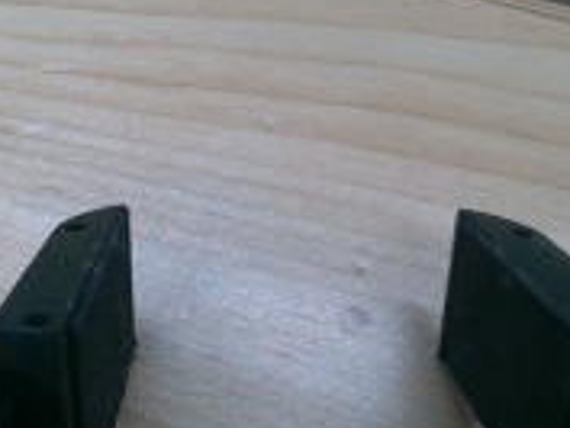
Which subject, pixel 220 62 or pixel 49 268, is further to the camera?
pixel 220 62

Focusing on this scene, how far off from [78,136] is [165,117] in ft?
0.054

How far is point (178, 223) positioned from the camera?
0.119 metres

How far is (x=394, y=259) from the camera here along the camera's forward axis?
11.9cm

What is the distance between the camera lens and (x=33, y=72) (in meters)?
0.135

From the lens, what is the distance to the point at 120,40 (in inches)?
5.54

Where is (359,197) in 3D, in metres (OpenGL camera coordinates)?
(0.013, 0.003, -0.125)

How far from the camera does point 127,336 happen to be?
97mm

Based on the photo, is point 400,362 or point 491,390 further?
point 400,362

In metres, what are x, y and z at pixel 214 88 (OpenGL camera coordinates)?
(-0.014, 0.024, -0.136)

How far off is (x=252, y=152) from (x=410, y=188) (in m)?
0.029

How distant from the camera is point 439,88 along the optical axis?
139mm

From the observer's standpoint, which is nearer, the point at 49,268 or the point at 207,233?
the point at 49,268

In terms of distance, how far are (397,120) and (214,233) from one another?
0.042m

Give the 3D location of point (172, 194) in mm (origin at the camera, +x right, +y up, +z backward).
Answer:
(-20, 3, -122)

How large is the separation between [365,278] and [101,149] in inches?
2.08

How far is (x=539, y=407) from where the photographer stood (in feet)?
0.242

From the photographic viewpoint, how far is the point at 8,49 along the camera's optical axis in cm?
13.8

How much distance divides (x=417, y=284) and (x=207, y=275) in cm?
3.4

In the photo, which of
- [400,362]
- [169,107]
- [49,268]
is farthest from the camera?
[169,107]

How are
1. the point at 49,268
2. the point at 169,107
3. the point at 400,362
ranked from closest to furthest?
the point at 49,268, the point at 400,362, the point at 169,107

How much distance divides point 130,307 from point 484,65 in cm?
8.6

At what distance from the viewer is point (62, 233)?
85mm
